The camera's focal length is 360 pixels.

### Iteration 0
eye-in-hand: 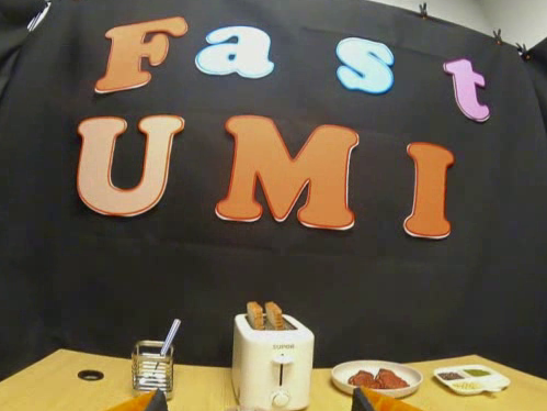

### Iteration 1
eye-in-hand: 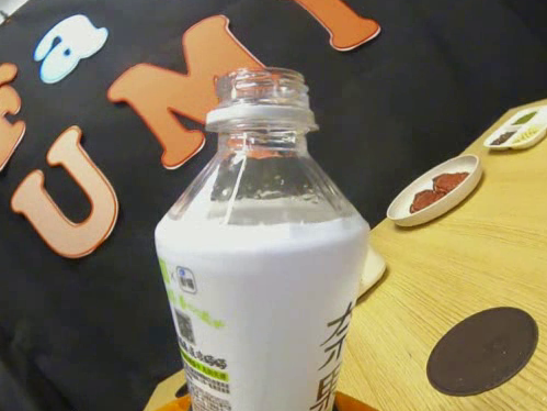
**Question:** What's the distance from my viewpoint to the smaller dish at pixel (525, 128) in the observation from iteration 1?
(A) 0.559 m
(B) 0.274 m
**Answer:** (A) 0.559 m

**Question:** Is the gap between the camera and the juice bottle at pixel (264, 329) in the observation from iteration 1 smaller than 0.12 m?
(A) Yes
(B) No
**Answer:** (A) Yes

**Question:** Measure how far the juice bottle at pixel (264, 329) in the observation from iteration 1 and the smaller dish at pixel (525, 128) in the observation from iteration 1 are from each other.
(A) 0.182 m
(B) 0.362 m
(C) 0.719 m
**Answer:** (C) 0.719 m

